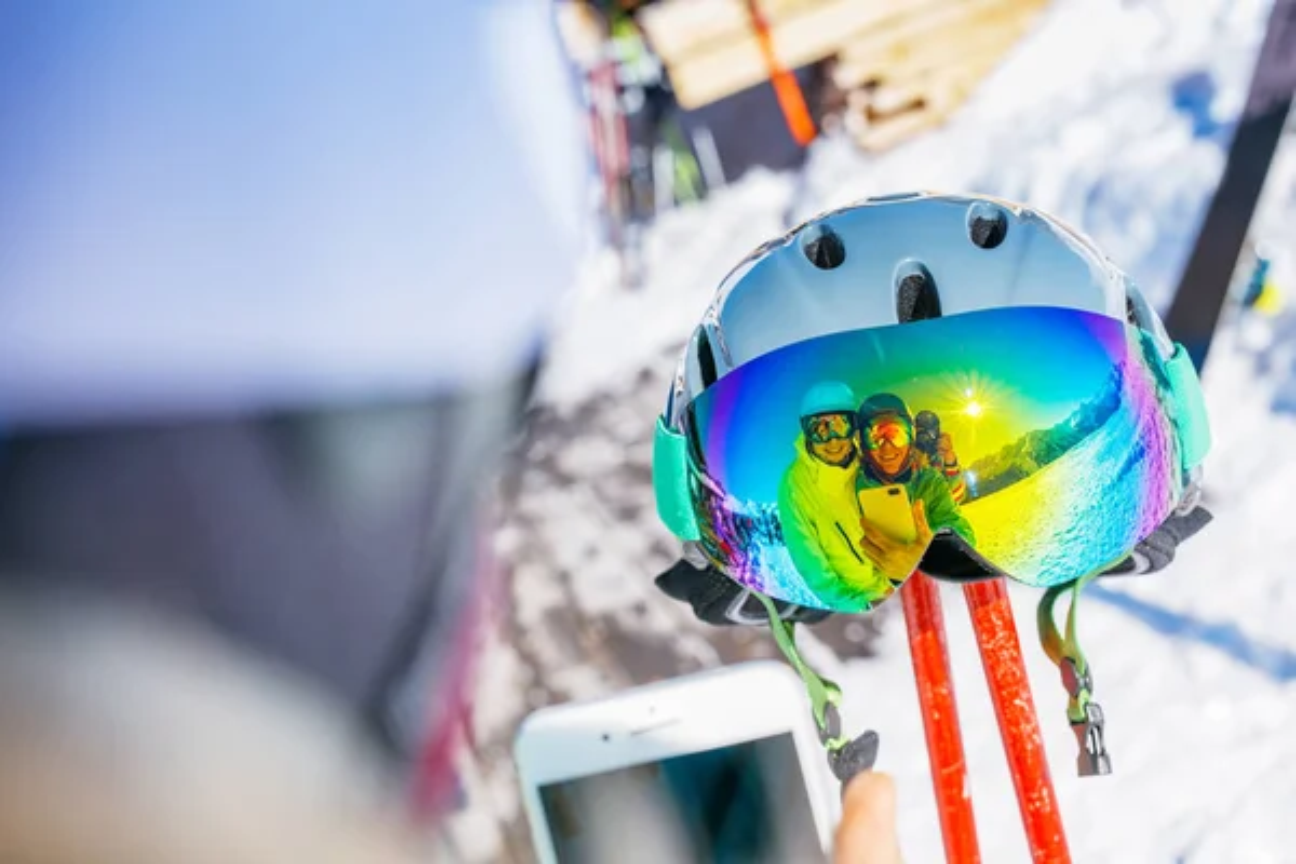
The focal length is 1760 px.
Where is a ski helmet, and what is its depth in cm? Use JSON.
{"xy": [953, 357], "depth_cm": 67.3}
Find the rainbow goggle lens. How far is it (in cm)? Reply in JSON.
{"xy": [992, 484], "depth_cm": 66.7}
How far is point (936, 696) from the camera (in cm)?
77.8
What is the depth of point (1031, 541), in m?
0.678
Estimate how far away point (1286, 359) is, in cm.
99.2
